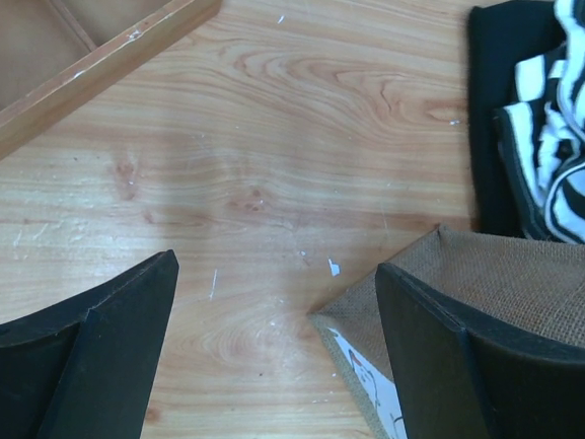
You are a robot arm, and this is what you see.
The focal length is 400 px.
For alignment with the striped cloth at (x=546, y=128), would you move the gripper left or right? Answer in a sentence. From the hand's current position, the striped cloth is to the right.
how far till the fingertips are even with the striped cloth
Answer in a sentence. Counting only the direction the gripper points, the striped cloth is ahead of the jaw tips by 6.8 inches.
